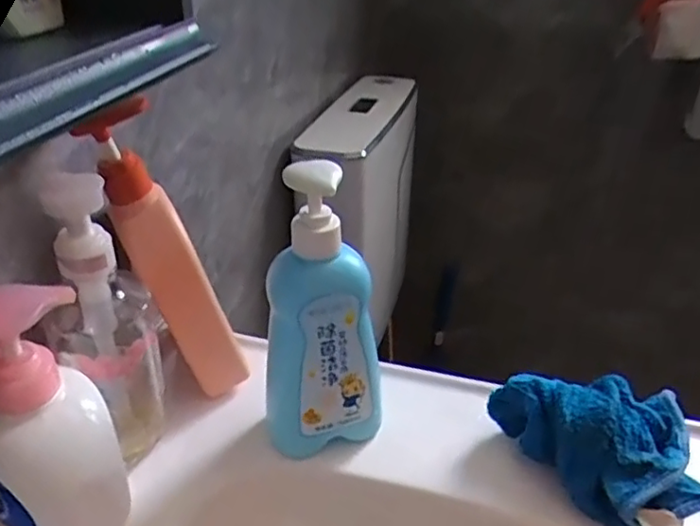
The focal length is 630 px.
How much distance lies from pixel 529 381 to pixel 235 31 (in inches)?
17.58

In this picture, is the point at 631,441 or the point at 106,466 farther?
the point at 631,441

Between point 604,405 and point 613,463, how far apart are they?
3.6 cm

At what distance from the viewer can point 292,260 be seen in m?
0.39

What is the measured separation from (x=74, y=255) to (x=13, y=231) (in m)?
0.05

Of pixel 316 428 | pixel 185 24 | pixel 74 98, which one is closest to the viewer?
pixel 74 98

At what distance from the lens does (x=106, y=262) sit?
15.27 inches

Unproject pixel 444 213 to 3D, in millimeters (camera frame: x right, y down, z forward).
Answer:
(207, -109, 1385)

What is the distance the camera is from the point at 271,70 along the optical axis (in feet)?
2.39

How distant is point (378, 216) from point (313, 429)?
0.67m

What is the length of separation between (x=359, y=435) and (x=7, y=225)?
0.893ft

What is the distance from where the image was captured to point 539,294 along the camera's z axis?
1506 millimetres

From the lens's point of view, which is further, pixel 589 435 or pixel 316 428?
pixel 316 428

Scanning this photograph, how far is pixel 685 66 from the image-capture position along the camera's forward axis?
1.00 metres

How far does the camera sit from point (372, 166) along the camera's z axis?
962 mm

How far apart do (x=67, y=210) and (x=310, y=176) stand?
13.9 cm

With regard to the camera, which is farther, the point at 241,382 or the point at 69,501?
the point at 241,382

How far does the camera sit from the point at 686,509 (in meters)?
0.38

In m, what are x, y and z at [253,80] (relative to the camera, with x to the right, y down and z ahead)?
(-0.106, -0.200, 0.692)

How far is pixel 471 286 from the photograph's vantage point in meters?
1.50

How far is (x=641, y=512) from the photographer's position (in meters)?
0.37

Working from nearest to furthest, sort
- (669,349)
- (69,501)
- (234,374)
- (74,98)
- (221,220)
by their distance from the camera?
(74,98), (69,501), (234,374), (221,220), (669,349)

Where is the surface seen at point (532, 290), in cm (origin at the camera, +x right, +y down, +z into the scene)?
(43.6, 6.7, 150.7)
